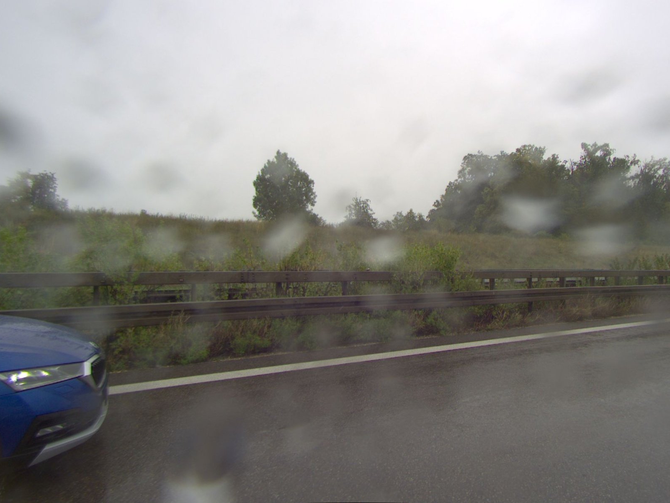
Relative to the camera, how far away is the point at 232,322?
6.69 metres

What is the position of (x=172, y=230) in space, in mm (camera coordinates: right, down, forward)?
(-13035, -1591, 34140)

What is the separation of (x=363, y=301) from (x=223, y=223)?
1240 inches

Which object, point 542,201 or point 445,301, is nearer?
point 445,301

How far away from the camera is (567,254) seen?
52797 millimetres

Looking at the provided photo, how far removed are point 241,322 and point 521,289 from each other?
21.3 feet

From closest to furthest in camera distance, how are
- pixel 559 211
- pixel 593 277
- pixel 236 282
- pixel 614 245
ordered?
1. pixel 236 282
2. pixel 593 277
3. pixel 614 245
4. pixel 559 211

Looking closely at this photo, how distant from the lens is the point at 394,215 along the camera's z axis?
161 feet

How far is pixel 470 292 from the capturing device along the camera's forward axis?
29.0 feet

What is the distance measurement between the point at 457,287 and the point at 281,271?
392cm

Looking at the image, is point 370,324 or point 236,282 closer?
point 236,282

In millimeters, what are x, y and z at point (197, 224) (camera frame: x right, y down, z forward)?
(-11689, -2156, 35858)

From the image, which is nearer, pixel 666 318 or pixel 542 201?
pixel 666 318

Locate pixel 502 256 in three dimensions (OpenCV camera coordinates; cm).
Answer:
(1911, 54, 4592)

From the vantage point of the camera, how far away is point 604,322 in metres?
9.14

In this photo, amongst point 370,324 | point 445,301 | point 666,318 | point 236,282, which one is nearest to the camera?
point 236,282

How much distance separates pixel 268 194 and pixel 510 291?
47665 mm

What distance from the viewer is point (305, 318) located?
23.4 feet

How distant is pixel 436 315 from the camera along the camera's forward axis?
8111mm

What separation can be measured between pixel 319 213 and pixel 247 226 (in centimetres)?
916

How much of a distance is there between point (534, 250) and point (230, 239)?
1477 inches

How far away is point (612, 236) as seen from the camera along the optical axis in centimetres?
7060

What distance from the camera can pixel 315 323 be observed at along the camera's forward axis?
6.99 meters
